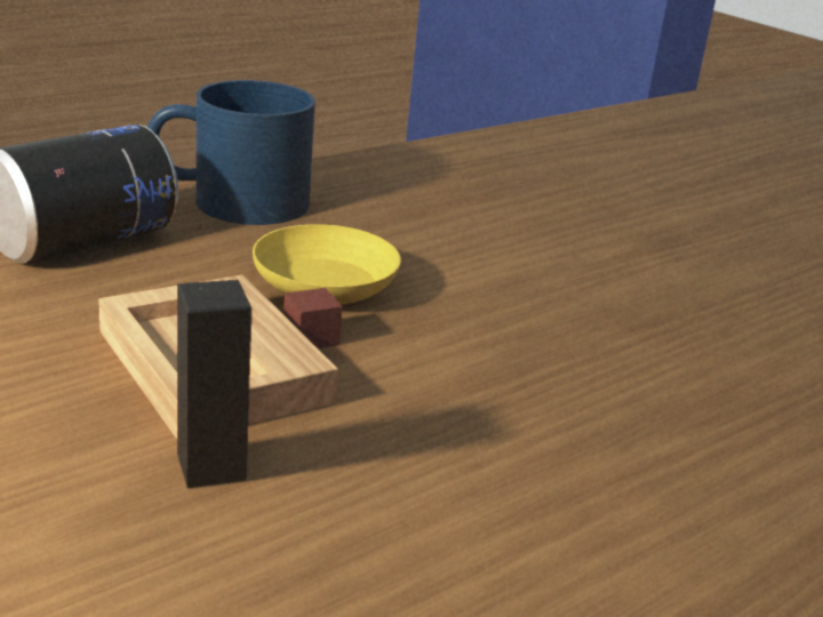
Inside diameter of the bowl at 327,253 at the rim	9.3 centimetres
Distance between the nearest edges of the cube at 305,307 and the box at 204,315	10.6 centimetres
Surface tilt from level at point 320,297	0 deg
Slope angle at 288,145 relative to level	90 deg
